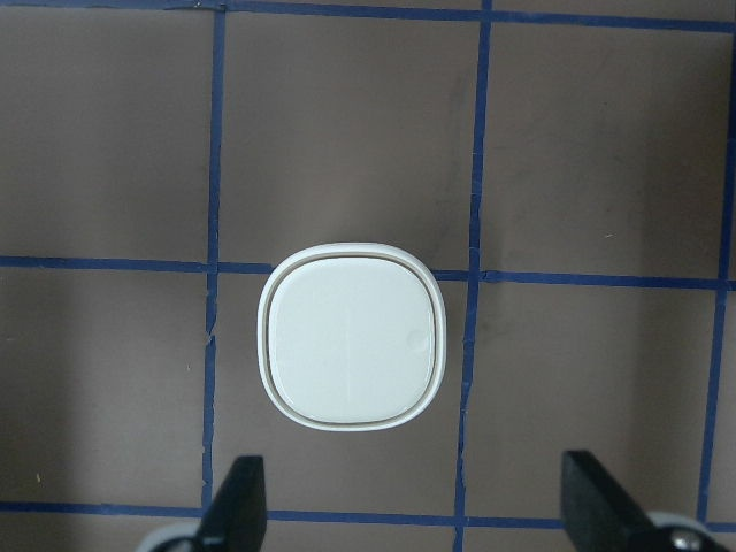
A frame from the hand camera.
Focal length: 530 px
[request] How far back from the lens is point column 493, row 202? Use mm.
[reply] Approx. 501 millimetres.
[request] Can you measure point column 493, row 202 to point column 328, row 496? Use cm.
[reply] Approx. 32.6 centimetres.
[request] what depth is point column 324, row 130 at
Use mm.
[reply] Approx. 494 millimetres.
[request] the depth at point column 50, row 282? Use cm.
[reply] Approx. 49.9 centimetres.
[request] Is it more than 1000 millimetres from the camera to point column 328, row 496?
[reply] No.
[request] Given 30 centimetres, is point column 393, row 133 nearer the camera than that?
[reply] No.
